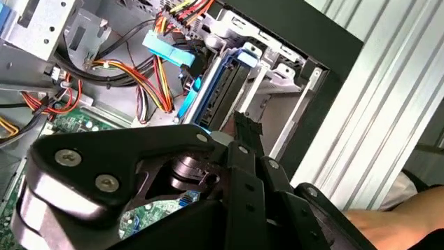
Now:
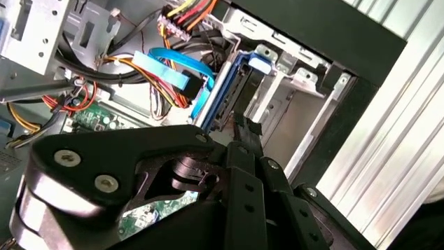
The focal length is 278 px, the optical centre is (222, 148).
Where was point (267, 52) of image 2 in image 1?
[253, 48]
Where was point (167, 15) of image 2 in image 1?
[169, 10]
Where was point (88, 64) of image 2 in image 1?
[78, 66]
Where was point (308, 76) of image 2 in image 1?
[287, 71]
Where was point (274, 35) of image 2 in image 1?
[259, 33]
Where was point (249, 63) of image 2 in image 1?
[238, 57]
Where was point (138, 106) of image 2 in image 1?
[121, 111]
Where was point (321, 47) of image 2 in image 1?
[298, 45]
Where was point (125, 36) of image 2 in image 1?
[111, 45]
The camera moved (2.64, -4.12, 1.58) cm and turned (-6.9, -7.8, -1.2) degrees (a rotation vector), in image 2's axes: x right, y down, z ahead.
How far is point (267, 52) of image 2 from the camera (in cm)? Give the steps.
Match in image 1: (253, 48)
Lens distortion: small
Without the rotation = (253, 48) rotated by (6.9, 7.8, 1.2) degrees = (298, 6)
Disparity in y = 6 - 52 = -46 px
Pixels from centre = 6 - 148 = -142 px
Depth = (focal length * move down - pixels from centre * move ahead) / disparity = (278 * (-4.12) - (-142) * 1.58) / (-46) = (-1145.36 - (-224.36)) / (-46) = -921 / (-46) = 20.0 cm
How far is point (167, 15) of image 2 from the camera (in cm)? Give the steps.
Match in image 1: (169, 10)
Lens distortion: small
Without the rotation = (169, 10) rotated by (6.9, 7.8, 1.2) degrees = (209, -33)
Disparity in y = -33 - 15 = -48 px
Pixels from centre = -33 - 148 = -181 px
Depth = (focal length * move down - pixels from centre * move ahead) / disparity = (278 * (-4.12) - (-181) * 1.58) / (-48) = (-1145.36 - (-285.98)) / (-48) = -859.38 / (-48) = 17.9 cm
